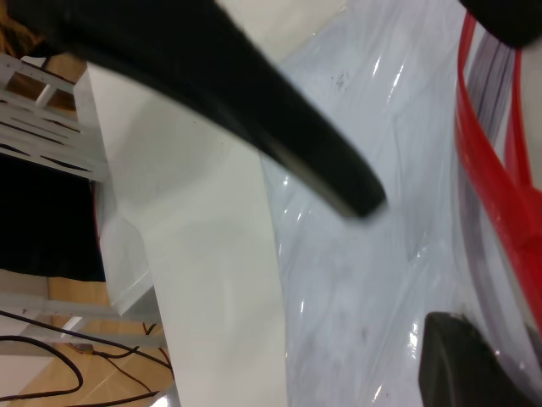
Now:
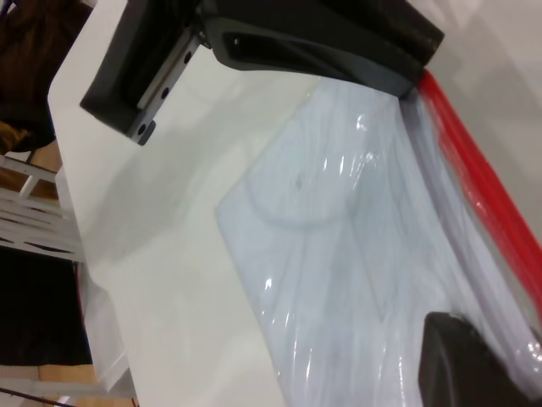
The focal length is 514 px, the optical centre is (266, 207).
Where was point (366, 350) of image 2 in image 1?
hidden
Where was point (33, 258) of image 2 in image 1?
[49, 173]
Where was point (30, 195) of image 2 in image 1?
[46, 105]
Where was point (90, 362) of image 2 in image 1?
[103, 280]
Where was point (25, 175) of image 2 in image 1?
[43, 83]
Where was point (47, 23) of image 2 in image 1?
out of view
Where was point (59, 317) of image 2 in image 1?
[74, 235]
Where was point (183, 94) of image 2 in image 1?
[238, 13]
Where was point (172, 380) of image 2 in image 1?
[209, 340]
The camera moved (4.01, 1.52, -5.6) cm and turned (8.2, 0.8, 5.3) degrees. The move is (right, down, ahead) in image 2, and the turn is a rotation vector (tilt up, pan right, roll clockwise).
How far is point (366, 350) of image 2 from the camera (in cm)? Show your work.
Match in image 1: hidden, so can't triangulate
Depth by eye ≈ 29.4 cm
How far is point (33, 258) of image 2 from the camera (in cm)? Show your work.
Match in image 1: (49, 173)
Lens distortion: small
With the camera's turn undone = (49, 173) rotated by (-8.2, -0.8, -5.3) degrees = (41, 267)
Shift in y = 267 - 258 = 9 px, too small to triangulate
Depth by eye ≈ 110.1 cm
